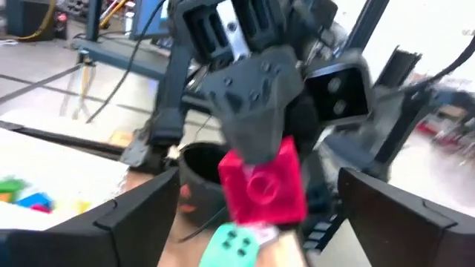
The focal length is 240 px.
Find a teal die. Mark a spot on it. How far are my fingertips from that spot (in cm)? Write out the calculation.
Where the fingertips would meet: at (261, 177), depth ~ 11.0 cm
Teal die: at (231, 251), depth ~ 39.1 cm
Forward = object depth - fingertip depth = 39.1 - 11.0 = 28.1 cm
Right of the fingertips ~ -2.3 cm
Down from the fingertips ~ 17.0 cm
Total distance = sqrt(forward**2 + right**2 + down**2) = sqrt(28.1**2 + (-2.3)**2 + 17.0**2) = 32.9 cm
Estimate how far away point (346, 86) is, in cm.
17.4
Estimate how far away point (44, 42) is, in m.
3.664
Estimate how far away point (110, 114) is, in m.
2.400
